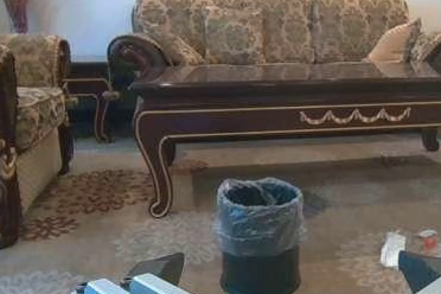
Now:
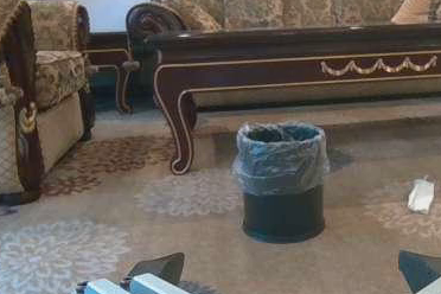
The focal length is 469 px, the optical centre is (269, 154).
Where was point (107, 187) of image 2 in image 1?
[85, 231]
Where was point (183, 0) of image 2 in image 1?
[165, 31]
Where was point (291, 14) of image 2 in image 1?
[271, 47]
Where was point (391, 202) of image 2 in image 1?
[365, 255]
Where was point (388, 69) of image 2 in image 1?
[364, 119]
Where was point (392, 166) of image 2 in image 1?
[366, 213]
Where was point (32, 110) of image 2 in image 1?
[12, 156]
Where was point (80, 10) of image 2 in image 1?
[61, 43]
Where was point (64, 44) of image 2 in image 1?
[45, 79]
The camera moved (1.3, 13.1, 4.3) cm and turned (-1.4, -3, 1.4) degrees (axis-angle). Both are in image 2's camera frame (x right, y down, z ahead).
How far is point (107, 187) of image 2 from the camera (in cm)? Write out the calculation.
Match in image 1: (85, 231)
Lens distortion: small
Corrected for the turn = (85, 231) rotated by (1.4, 3, -1.4) degrees = (115, 222)
Shift in y = 222 - 187 = 35 px
Pixels from centre = 222 - 154 = 68 px
Depth = (focal length · move down - pixels from centre · move ahead) / shift = (469 · 13.1 - 68 · 4.3) / 35 = (6143.9 - 292.4) / 35 = 5851.5 / 35 = 167.2 cm
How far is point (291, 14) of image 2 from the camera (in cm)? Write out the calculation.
Match in image 1: (271, 47)
Lens distortion: small
Corrected for the turn = (271, 47) rotated by (1.4, 3, -1.4) degrees = (293, 34)
Shift in y = 34 - 14 = 20 px
Pixels from centre = 34 - 154 = -120 px
Depth = (focal length · move down - pixels from centre · move ahead) / shift = (469 · 13.1 - (-120) · 4.3) / 20 = (6143.9 - (-516)) / 20 = 6659.9 / 20 = 333.0 cm
